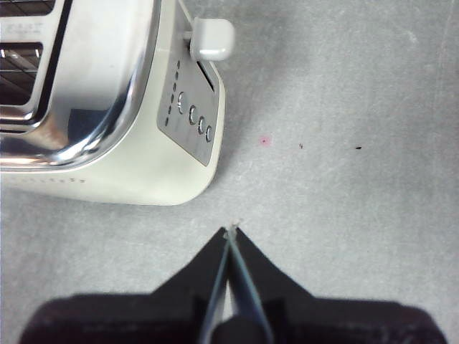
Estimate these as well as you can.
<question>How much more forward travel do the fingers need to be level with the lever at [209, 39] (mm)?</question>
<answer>approximately 112 mm</answer>
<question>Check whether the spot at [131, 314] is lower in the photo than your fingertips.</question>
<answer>yes</answer>
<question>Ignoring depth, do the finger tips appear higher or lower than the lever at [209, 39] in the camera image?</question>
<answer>lower</answer>
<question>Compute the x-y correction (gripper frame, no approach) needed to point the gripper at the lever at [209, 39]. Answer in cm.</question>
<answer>1.6 cm to the left / 7.6 cm up</answer>
